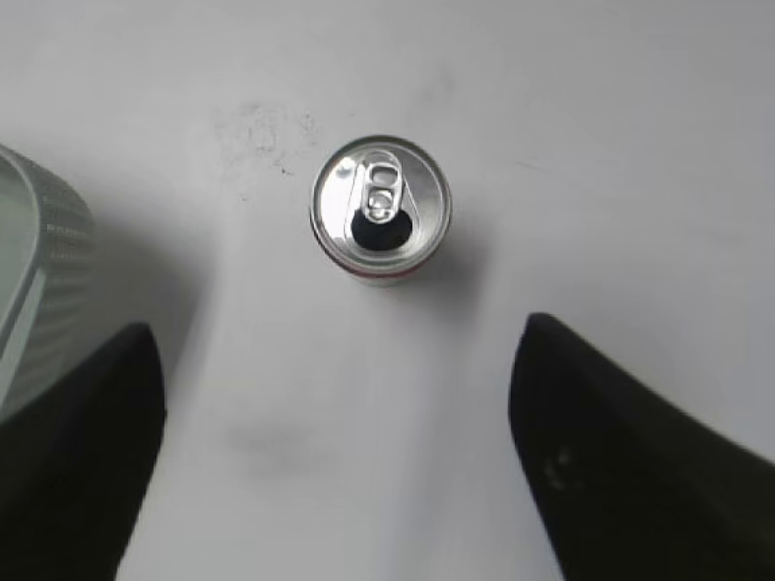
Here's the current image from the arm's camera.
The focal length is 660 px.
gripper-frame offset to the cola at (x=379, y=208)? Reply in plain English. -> Shift 1.7cm to the right, 2.2cm down and 13.2cm forward.
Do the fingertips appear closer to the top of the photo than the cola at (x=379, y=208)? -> No.
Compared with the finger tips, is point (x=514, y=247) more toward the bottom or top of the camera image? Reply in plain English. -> Point (x=514, y=247) is closer to the top edge than the finger tips.
